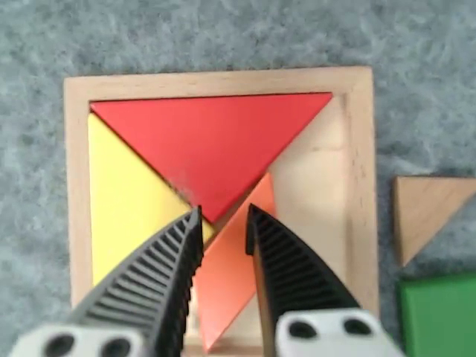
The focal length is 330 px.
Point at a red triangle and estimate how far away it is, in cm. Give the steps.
Position in the image: (212, 145)
Endpoints: (211, 97), (215, 219)
Size in pixels = √((215 - 211)² + (219 - 97)²) = 122 px
Actual size ≈ 4.8 cm
Distance from the camera = focal length × actual size / size in pixels = 330 × 4.8 / 122 = 13.0 cm
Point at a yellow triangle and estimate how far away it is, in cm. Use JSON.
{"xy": [127, 204], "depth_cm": 13.4}
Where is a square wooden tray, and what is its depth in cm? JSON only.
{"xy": [224, 81], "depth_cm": 13.5}
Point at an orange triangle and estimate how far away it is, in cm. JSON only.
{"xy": [232, 276], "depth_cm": 13.1}
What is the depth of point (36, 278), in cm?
14.5
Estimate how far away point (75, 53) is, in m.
0.145
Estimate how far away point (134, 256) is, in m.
0.098
